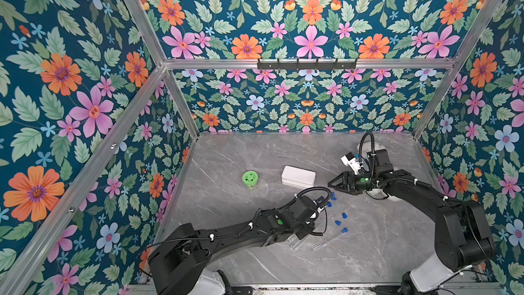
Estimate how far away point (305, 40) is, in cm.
89.2
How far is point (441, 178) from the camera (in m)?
1.083
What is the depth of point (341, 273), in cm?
80.9
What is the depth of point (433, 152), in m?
1.139
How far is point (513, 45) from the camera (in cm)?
72.7
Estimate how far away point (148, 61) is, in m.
0.891
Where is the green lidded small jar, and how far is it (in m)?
(250, 178), 0.993 m
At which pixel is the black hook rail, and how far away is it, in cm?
(336, 64), 93.4 cm
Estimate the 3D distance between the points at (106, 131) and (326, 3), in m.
0.811
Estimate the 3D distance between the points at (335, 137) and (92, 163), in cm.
97.0
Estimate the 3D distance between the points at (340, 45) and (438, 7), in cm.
34.5
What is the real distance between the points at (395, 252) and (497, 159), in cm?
47.3
